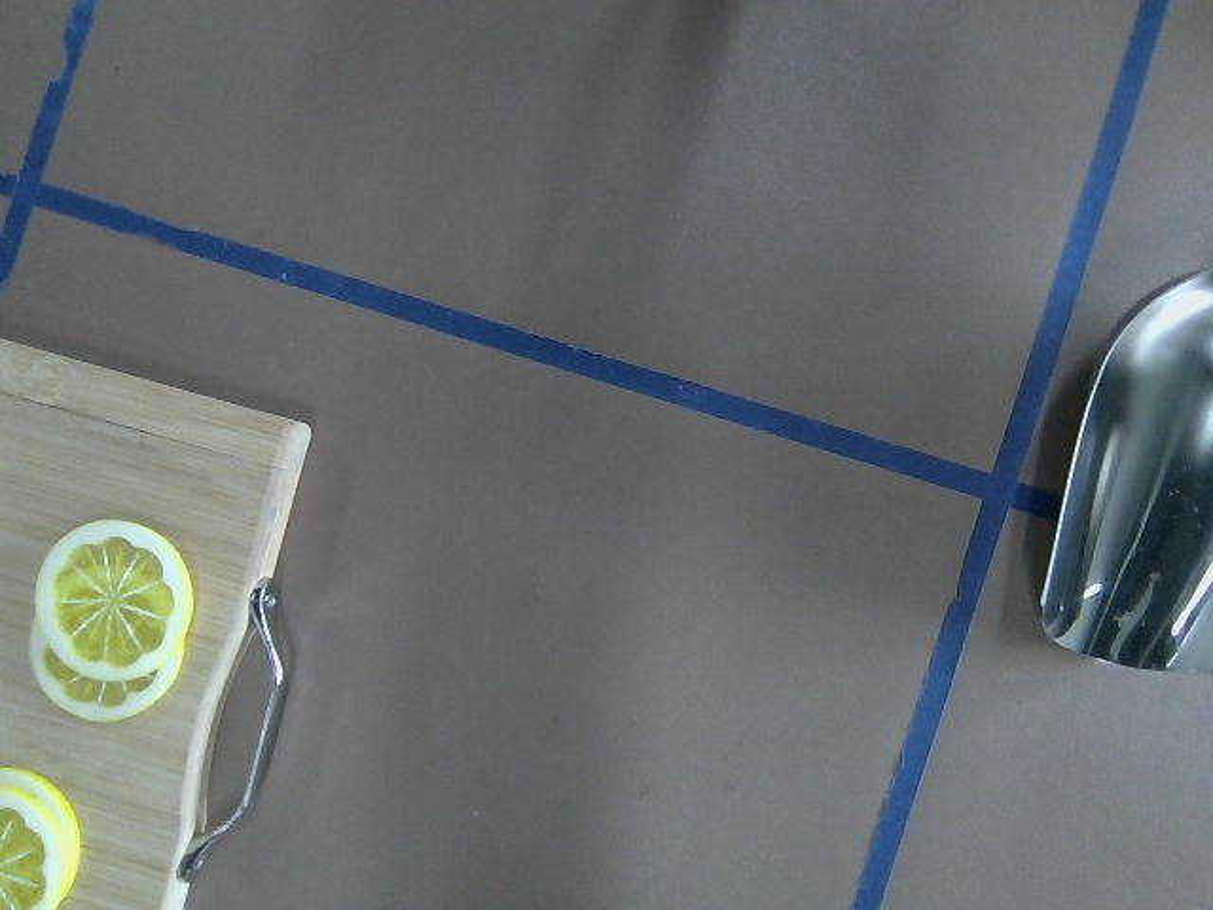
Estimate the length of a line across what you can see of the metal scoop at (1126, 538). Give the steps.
Physical span: about 12.3 cm
Edge pixels: (1126, 321), (1126, 664)
Span in pixels = 664 - 321 = 343 px
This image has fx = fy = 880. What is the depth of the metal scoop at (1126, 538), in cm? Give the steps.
Depth = focal length * physical span / span in pixels = 880 * 12.3 / 343 = 31.6 cm
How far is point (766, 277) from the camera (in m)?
0.34
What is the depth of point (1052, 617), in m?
0.32
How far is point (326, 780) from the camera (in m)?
0.34
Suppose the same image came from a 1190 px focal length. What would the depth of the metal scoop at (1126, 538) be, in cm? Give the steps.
Depth = focal length * physical span / span in pixels = 1190 * 12.3 / 343 = 42.7 cm
